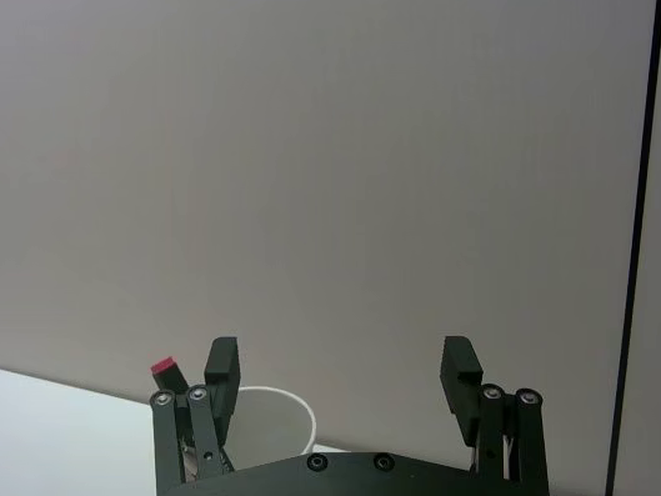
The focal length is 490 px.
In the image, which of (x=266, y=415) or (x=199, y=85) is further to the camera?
(x=199, y=85)

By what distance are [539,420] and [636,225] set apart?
189 millimetres

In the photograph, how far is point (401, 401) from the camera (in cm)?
38.5

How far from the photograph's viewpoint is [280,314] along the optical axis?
0.403 metres

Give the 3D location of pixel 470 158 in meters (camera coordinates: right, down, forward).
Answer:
(0.087, -0.056, 0.308)

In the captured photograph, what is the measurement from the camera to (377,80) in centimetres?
31.3

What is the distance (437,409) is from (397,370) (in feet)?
0.136

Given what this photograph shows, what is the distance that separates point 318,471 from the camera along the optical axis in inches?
4.95

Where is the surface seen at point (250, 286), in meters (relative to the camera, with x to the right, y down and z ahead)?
(-0.066, 0.032, 0.405)

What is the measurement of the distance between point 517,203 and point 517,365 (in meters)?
0.114

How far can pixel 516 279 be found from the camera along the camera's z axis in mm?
322

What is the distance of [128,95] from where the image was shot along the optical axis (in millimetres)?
387

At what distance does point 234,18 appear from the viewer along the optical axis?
1.097 ft

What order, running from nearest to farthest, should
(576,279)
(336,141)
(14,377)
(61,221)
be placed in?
1. (576,279)
2. (336,141)
3. (61,221)
4. (14,377)

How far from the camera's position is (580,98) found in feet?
0.907

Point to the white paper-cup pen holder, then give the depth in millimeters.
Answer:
(278, 421), 308 millimeters

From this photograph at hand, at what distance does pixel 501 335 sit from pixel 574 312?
0.048 meters

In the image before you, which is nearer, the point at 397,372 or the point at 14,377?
the point at 397,372
